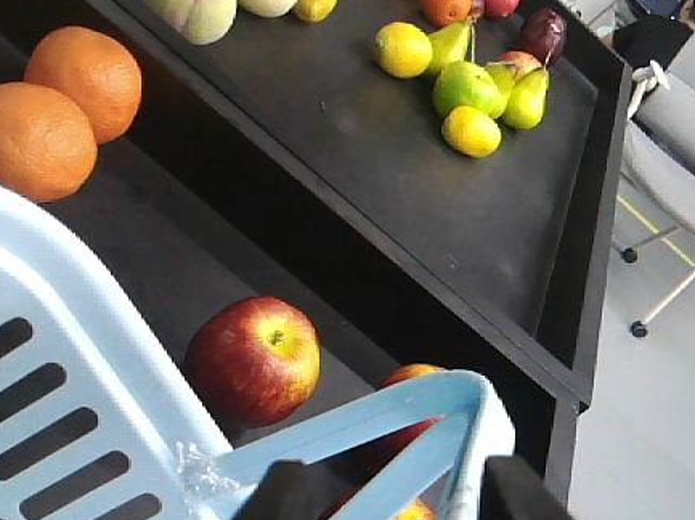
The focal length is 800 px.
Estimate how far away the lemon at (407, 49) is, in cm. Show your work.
Physical size ≈ 7.4 cm
Edge pixels: (374, 49), (432, 49)
Size in pixels = 432 − 374 = 58 px
Distance = focal length × physical size ÷ size in pixels = 800 × 7.4 ÷ 58 = 102.1 cm
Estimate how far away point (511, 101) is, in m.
1.134
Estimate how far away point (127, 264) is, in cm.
54.0
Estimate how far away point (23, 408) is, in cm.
26.2
